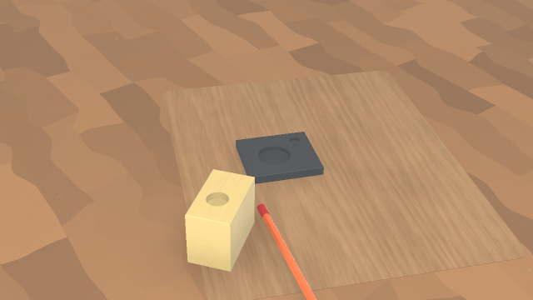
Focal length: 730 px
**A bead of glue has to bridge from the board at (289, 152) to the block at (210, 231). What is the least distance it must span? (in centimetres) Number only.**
5.0

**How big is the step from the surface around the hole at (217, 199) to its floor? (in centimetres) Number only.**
0.6

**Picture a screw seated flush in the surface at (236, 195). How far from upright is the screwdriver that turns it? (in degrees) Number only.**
0

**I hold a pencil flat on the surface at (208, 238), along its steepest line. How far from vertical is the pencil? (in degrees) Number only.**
0

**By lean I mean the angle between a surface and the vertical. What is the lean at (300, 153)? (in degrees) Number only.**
90

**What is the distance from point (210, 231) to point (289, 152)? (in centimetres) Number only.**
16.7

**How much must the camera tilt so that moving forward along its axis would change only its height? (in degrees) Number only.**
56

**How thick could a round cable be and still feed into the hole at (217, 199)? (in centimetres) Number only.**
1.8

